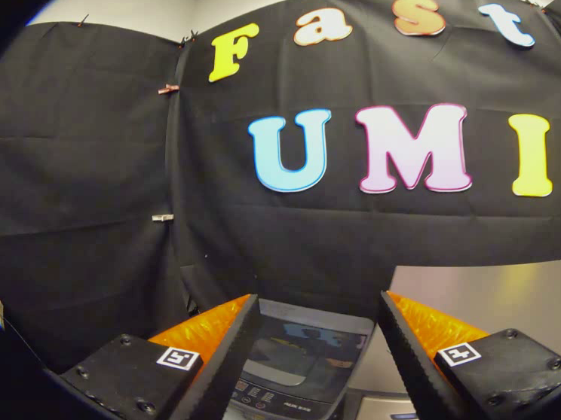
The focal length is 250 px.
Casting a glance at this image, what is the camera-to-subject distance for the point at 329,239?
824 millimetres

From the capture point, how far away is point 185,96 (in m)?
1.068

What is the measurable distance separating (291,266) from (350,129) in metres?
0.603

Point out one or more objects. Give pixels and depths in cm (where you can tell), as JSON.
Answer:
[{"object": "pale grey tabletop", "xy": [508, 294]}, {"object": "washing machine", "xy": [298, 369], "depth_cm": 38.9}]

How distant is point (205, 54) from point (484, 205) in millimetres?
1434

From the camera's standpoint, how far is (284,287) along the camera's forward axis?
941 mm

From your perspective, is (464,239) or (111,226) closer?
(464,239)

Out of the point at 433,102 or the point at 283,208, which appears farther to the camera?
the point at 283,208

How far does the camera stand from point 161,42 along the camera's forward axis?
947 mm

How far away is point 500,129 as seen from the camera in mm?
480

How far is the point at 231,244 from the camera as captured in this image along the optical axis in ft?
3.381

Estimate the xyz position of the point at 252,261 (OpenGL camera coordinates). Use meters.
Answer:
(-0.121, -0.243, -0.996)

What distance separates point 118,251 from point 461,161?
1.368 metres

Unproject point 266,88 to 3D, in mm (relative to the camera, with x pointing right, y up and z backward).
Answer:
(-71, 535, -848)

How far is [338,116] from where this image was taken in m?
0.737

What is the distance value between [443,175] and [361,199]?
0.275 meters

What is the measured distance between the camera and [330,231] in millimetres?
816

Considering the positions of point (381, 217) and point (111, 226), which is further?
point (111, 226)
